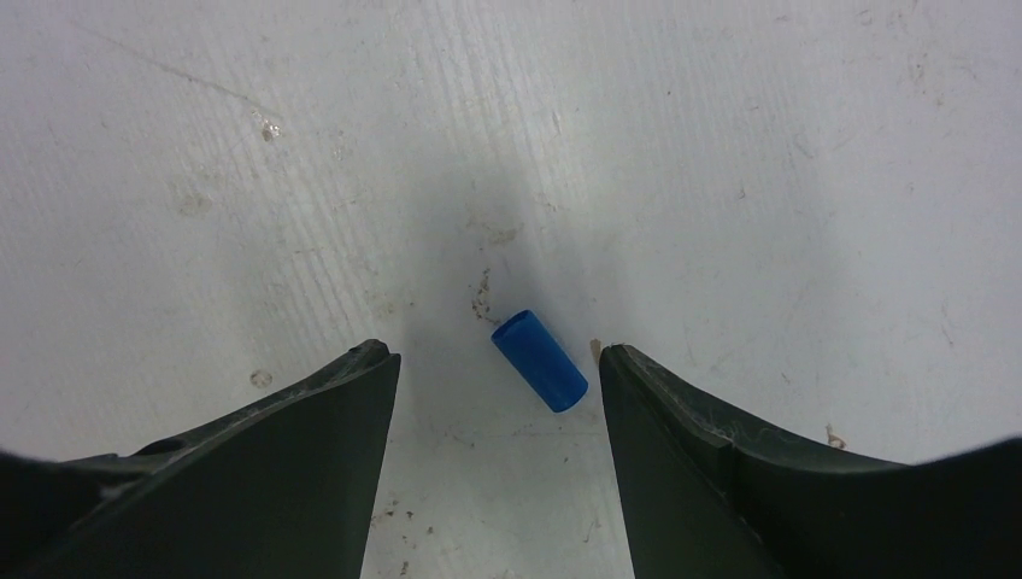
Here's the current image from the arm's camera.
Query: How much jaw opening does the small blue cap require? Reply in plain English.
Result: My estimate is 1.5 cm.
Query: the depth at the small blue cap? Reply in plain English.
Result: Roughly 16.1 cm.
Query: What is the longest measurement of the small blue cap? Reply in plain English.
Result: Roughly 3.3 cm at its longest.
